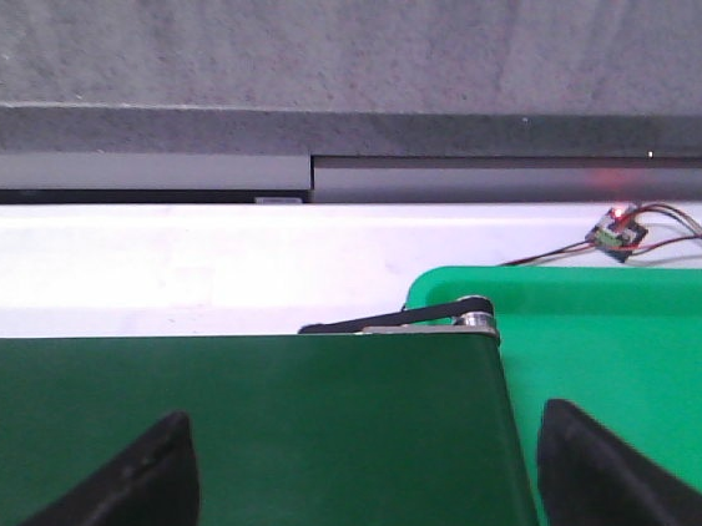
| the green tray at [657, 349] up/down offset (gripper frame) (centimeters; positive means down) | 12.3 |
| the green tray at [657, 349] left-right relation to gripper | right |
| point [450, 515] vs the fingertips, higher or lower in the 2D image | lower |
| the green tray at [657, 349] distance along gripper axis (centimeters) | 29.2 |
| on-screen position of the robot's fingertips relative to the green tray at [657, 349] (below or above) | below |
